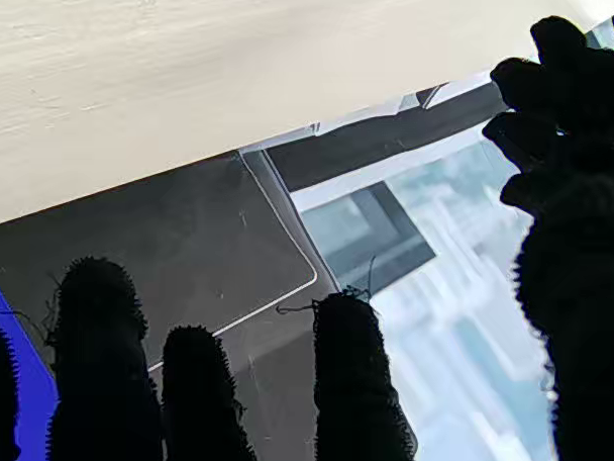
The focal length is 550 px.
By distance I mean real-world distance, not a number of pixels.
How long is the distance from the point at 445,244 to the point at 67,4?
0.610 metres

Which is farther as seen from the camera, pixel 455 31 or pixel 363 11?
pixel 455 31

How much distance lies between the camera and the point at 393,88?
0.626 m

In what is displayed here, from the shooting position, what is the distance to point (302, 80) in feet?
1.437

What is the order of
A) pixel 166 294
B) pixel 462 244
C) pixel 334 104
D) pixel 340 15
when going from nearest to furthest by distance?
pixel 340 15, pixel 166 294, pixel 334 104, pixel 462 244

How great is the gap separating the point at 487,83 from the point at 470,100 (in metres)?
0.074

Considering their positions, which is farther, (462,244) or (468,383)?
(462,244)

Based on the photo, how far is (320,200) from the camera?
2.184 feet

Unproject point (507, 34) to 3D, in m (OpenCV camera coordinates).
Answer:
(0.222, -0.216, 0.655)

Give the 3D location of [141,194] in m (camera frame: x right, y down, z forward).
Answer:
(-0.162, -0.034, 0.536)

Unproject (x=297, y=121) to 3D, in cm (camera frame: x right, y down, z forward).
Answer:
(-1.1, -10.3, 54.7)

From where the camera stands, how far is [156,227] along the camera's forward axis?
0.530 m

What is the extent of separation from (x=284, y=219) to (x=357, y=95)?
0.152 metres

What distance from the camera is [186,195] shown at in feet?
1.853

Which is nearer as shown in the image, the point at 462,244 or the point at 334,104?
the point at 334,104

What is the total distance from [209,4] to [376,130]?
54.1cm

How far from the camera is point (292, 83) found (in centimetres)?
43.7

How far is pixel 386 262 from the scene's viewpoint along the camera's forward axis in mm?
672

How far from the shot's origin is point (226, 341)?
515mm

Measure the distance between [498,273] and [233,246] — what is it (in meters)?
0.400

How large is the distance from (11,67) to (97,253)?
0.285 metres

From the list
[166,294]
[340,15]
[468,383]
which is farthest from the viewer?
[468,383]

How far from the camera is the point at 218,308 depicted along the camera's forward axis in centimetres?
52.5
